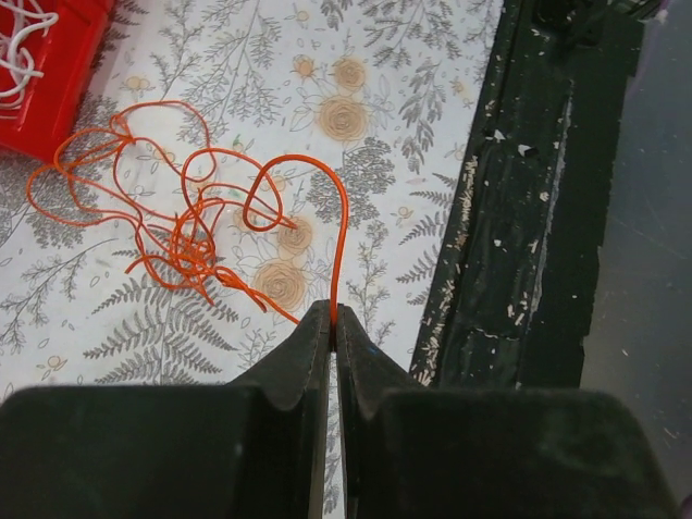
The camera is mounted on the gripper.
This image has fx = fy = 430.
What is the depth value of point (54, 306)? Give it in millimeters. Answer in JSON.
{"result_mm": 287}
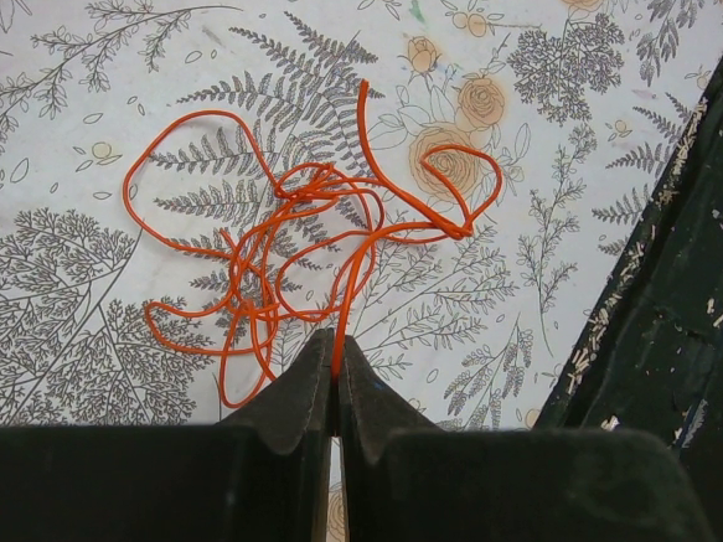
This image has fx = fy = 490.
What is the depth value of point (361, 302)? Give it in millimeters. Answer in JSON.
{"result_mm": 229}
